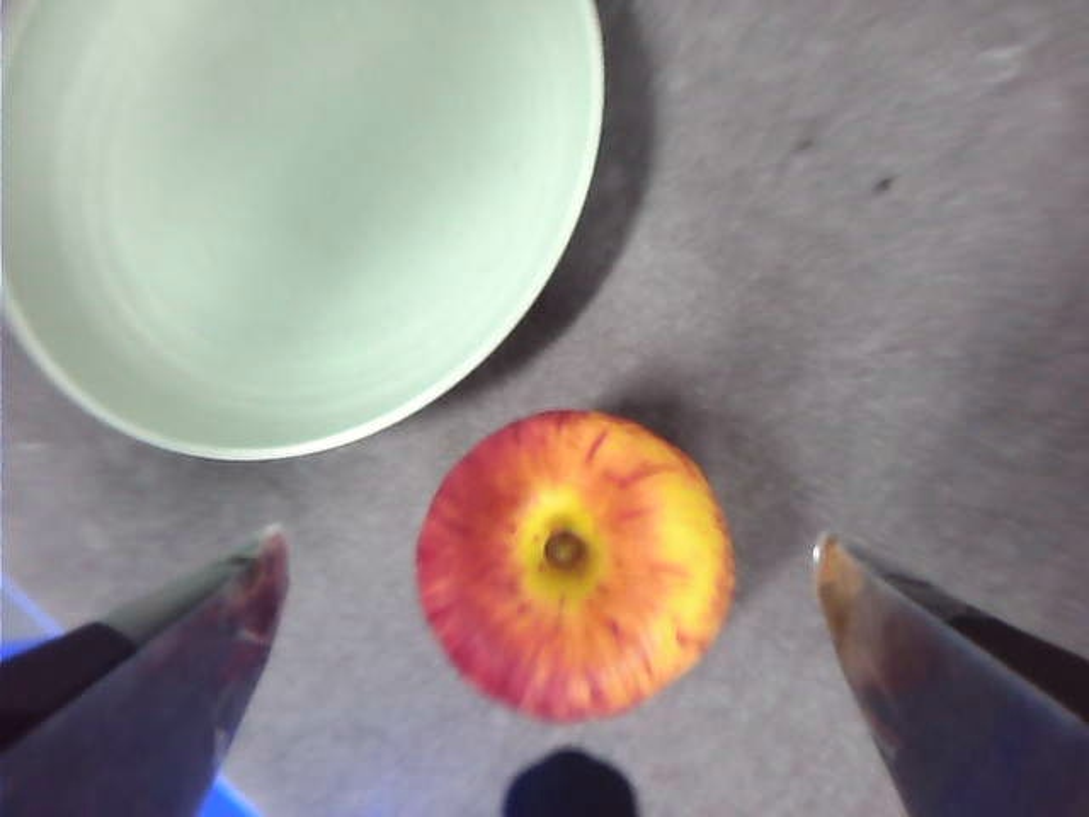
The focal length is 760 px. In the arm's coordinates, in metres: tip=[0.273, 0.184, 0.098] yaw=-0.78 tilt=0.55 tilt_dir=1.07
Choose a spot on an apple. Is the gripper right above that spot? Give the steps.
Apple: pixel (575, 562)
Going straight down, the gripper lands at: (578, 549)
Offset right in the picture ≈ -0.001 m
Offset up in the picture ≈ -0.002 m
Picture right, in the arm's axes = (cos(yaw), sin(yaw)) = (cos(-0.78), sin(-0.78)) = (0.711, -0.703)
Picture up, in the arm's axes = (-sin(yaw), cos(yaw)) = (0.703, 0.711)
Move = offset right * picture right + offset up * picture up = -0.001 * (0.711, -0.703) + (-0.002) * (0.703, 0.711) = (-0.002, -0.001) m
Goal = tip + move = (0.273, 0.184) + (-0.002, -0.001) = (0.271, 0.183) m
Length of the move = sqrt((-0.002)^2 + (-0.001)^2) = 0.002 m
Lined up (within 0.02 m)? 0.002 < 0.02, so yes
